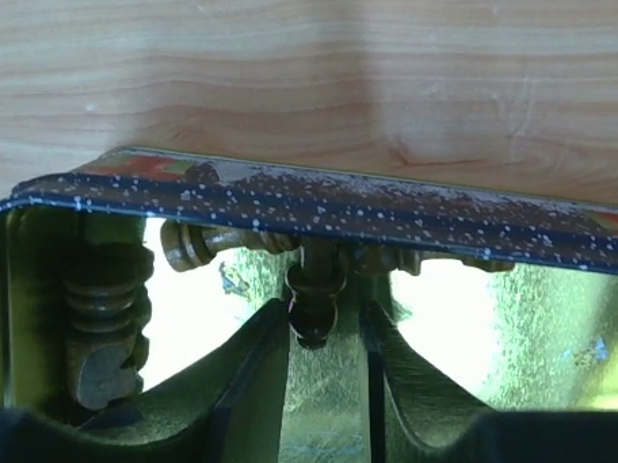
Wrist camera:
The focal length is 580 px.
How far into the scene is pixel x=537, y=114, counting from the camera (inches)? Around 5.7 inches.
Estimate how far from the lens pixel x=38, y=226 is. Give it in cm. About 11.8 centimeters.
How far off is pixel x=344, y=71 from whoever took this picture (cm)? It's roughly 14.4 centimeters from the lens.
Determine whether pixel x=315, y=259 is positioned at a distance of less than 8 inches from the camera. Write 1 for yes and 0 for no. 1
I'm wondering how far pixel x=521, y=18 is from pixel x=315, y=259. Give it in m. They're about 0.077 meters apart.
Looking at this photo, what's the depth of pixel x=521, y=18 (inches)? Looks like 5.5 inches.
